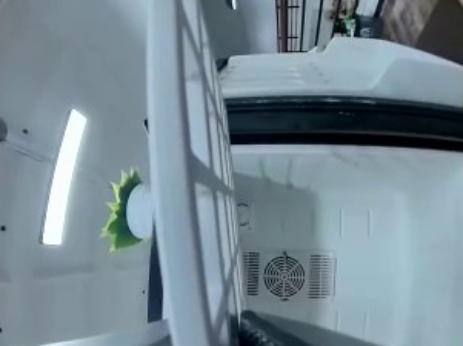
Width-wise, the round vent comes in at 8.2cm.
